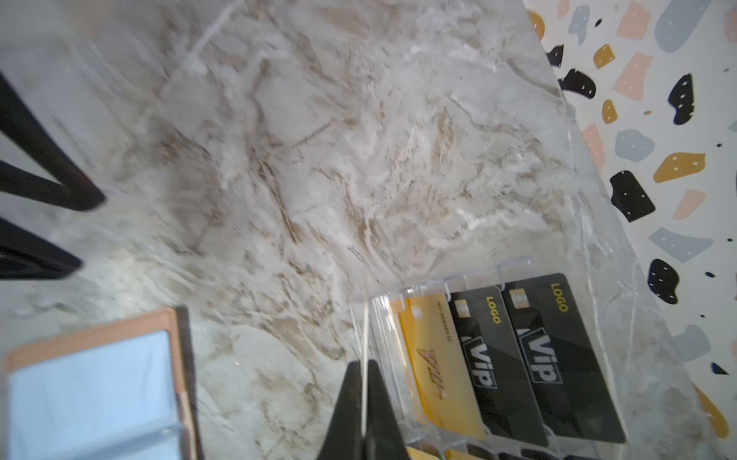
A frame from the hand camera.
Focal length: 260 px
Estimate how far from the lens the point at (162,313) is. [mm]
approximately 192 millimetres
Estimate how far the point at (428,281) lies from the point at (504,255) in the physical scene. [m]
approximately 0.090 metres
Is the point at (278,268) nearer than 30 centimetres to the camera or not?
yes
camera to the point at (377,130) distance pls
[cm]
approximately 27.0 centimetres
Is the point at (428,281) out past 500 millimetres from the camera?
no
